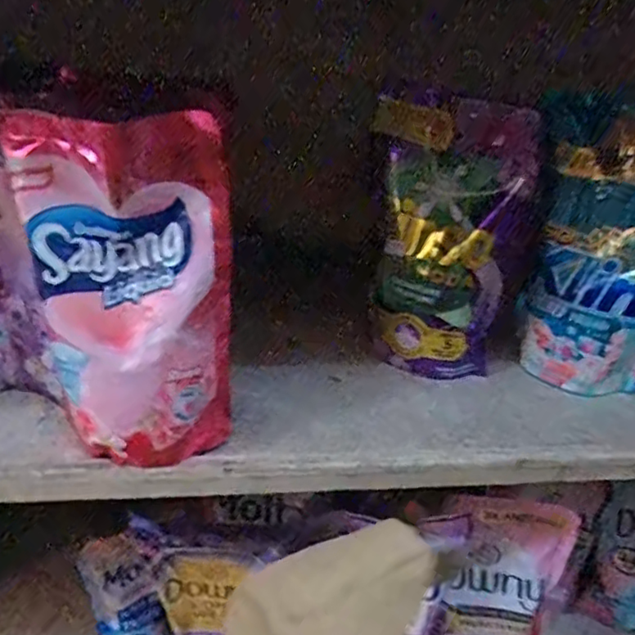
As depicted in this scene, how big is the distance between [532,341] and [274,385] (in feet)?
0.744

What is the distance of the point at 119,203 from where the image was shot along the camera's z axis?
37.7cm

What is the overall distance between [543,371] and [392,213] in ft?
0.636

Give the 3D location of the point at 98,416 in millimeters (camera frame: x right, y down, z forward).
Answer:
(-142, 64, 401)

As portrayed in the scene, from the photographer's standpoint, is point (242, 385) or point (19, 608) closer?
point (242, 385)

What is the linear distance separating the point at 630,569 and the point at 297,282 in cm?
48.9

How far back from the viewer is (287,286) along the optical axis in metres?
0.548

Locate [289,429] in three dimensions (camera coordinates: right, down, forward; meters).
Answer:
(-0.022, 0.086, 0.476)

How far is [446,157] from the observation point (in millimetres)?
481

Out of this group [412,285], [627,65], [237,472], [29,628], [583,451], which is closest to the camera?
[627,65]

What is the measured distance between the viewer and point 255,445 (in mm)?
449

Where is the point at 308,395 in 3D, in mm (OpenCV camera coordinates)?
(-8, 65, 511)

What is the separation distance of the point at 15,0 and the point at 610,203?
0.489 meters

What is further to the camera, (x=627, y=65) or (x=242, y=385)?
(x=242, y=385)

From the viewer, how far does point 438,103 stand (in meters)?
0.468

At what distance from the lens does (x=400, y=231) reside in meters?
0.518

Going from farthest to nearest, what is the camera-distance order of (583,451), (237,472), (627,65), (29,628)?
(29,628), (583,451), (237,472), (627,65)

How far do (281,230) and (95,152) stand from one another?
0.203 metres

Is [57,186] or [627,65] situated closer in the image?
[627,65]

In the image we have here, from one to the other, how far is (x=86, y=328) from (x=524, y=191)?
13.49 inches

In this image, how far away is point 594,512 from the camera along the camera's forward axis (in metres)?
0.650

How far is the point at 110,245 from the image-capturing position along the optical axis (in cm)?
38.8

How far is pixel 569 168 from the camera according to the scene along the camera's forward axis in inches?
20.34
